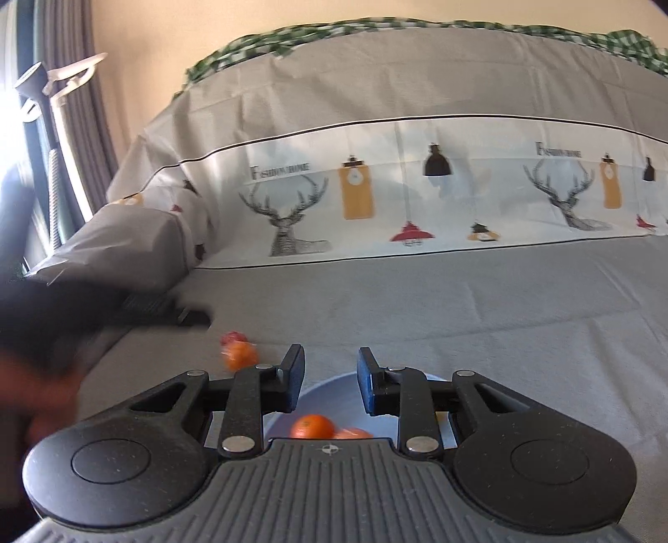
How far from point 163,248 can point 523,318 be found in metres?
0.559

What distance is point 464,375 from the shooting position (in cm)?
8.9

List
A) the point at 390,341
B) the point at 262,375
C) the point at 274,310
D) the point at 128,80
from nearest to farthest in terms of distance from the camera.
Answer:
the point at 262,375
the point at 390,341
the point at 274,310
the point at 128,80

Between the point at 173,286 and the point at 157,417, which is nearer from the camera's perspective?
the point at 157,417

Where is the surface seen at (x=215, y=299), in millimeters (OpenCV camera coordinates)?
(-193, 32, 499)

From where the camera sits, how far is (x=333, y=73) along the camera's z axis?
54.0 centimetres

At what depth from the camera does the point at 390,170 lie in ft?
1.907

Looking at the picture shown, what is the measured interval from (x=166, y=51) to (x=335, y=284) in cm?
88.6

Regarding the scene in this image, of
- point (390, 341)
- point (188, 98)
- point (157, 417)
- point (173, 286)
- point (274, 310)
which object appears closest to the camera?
point (157, 417)

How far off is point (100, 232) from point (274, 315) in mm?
340

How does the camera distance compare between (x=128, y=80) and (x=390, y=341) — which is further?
(x=128, y=80)

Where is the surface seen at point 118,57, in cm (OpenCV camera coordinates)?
(-72.1, -75.6, 66.8)

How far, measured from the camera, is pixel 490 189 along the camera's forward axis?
0.551 meters

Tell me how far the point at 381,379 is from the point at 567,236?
57.5 centimetres

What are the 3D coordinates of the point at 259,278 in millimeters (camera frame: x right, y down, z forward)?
(-125, -4, 537)

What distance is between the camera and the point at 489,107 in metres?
0.502

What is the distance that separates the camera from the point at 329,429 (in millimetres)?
233

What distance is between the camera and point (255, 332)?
411 millimetres

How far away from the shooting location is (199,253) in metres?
0.637

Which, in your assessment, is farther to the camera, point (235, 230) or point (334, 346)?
point (235, 230)

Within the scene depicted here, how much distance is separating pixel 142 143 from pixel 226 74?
27.7 cm

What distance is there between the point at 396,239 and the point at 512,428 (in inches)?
20.92

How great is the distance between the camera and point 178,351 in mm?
390
